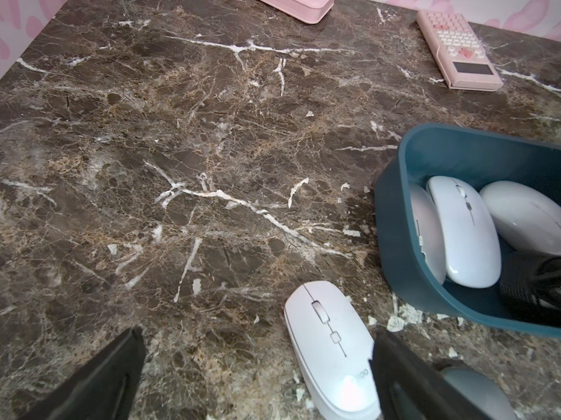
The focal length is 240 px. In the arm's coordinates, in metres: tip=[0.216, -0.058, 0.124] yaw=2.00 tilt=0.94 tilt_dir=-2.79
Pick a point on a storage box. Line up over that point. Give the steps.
Storage box: pixel (481, 157)
Going straight down, the gripper lands at: (240, 337)
Error right in the image ≈ 0.242 m
Error up in the image ≈ 0.154 m
Image right, in the arm's axes = (cos(yaw), sin(yaw)) = (cos(2.00), sin(2.00)) = (-0.416, 0.909)
Image up, in the arm's axes = (-sin(yaw), cos(yaw)) = (-0.909, -0.416)
Move = error right * image right + error up * image up = 0.242 * (-0.416, 0.909) + 0.154 * (-0.909, -0.416) = (-0.241, 0.156) m
New position = tip + move = (0.216, -0.058) + (-0.241, 0.156) = (-0.025, 0.098) m
Length of the move = sqrt((-0.241)^2 + 0.156^2) = 0.287 m
Lined up before moving (within 0.02 m)? 0.287 >= 0.02, so no
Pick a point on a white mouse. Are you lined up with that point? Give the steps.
White mouse: pixel (472, 243)
Going straight down, the gripper lands at: (240, 337)
Error right in the image ≈ 0.209 m
Error up in the image ≈ 0.072 m
Image right, in the arm's axes = (cos(yaw), sin(yaw)) = (cos(2.00), sin(2.00)) = (-0.416, 0.909)
Image up, in the arm's axes = (-sin(yaw), cos(yaw)) = (-0.909, -0.416)
Move = error right * image right + error up * image up = 0.209 * (-0.416, 0.909) + 0.072 * (-0.909, -0.416) = (-0.152, 0.160) m
New position = tip + move = (0.216, -0.058) + (-0.152, 0.160) = (0.064, 0.102) m
Length of the move = sqrt((-0.152)^2 + 0.160^2) = 0.221 m
Lined up (within 0.02 m)? 0.221 >= 0.02, so no
